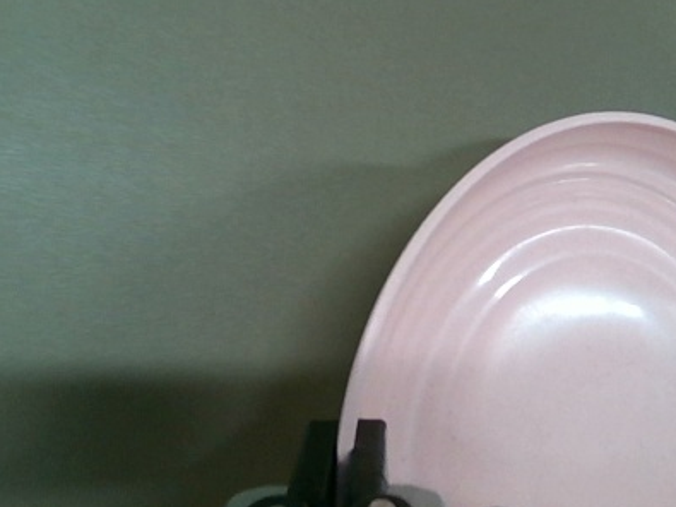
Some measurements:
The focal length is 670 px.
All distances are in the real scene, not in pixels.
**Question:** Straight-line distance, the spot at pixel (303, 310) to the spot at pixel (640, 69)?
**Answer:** ~17.7 centimetres.

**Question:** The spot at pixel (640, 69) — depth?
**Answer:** ~26.9 centimetres.

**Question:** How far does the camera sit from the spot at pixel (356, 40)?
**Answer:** ~22.7 centimetres.

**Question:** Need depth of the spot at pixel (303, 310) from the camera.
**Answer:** ~21.8 centimetres.

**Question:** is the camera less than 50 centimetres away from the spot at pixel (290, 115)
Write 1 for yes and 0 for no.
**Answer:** 1

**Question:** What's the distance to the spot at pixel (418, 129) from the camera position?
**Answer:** ~23.4 centimetres.

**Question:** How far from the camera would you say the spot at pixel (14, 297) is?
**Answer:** ~19.1 centimetres.

